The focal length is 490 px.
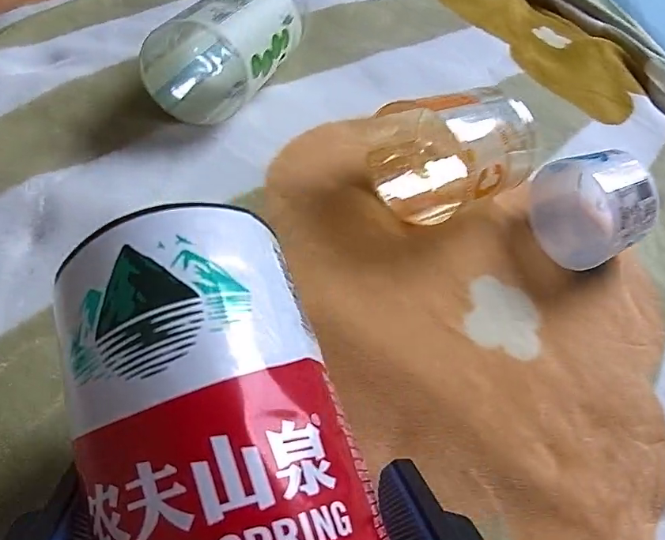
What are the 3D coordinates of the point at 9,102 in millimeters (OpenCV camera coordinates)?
(-178, -106, 224)

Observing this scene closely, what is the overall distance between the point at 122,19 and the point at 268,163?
189 mm

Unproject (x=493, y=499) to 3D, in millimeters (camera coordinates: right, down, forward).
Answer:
(65, 83, 163)

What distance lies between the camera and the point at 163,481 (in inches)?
2.57

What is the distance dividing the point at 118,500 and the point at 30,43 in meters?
0.325

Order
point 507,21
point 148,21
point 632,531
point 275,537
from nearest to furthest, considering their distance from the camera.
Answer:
point 275,537
point 632,531
point 148,21
point 507,21

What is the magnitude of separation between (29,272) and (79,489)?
0.389ft

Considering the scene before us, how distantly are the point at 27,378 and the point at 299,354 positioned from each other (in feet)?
0.388

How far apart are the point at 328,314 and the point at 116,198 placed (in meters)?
0.106

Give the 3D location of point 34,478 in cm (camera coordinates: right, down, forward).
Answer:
(-9.6, 6.7, 12.6)

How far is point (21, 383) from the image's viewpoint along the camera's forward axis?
0.467ft

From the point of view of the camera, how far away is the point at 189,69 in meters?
0.220

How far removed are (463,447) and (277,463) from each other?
12.4 cm

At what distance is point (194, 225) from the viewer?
3.55 inches

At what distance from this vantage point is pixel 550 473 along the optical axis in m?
0.174

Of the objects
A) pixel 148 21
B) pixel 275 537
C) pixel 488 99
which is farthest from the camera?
pixel 148 21

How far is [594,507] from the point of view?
170 millimetres

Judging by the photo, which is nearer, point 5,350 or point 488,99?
point 5,350

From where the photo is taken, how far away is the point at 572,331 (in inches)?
8.92

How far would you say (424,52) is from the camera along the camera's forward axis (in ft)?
1.170

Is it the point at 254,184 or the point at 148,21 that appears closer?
the point at 254,184

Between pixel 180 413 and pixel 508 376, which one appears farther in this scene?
pixel 508 376

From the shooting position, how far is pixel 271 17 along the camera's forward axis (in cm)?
23.8
